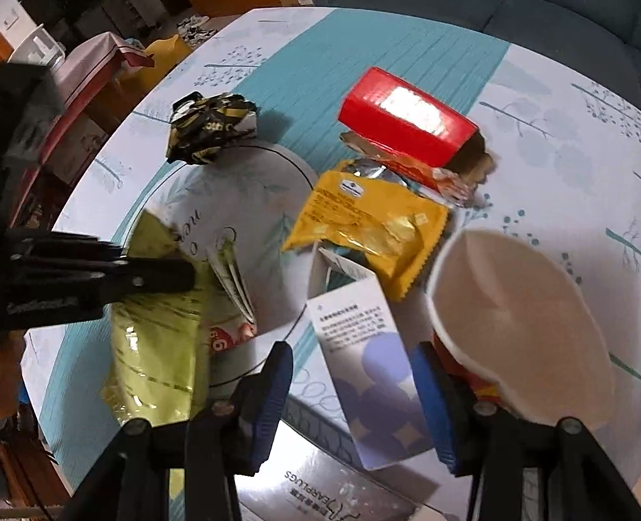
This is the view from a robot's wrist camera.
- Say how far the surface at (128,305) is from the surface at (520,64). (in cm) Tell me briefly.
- They're about 36.9 cm apart.
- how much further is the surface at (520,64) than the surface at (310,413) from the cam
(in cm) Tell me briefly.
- I'd say 4.9 cm.
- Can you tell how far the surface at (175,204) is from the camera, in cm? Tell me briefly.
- 23.5 cm, roughly.
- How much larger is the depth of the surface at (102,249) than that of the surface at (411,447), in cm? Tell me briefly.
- The surface at (102,249) is 4.7 cm farther back.
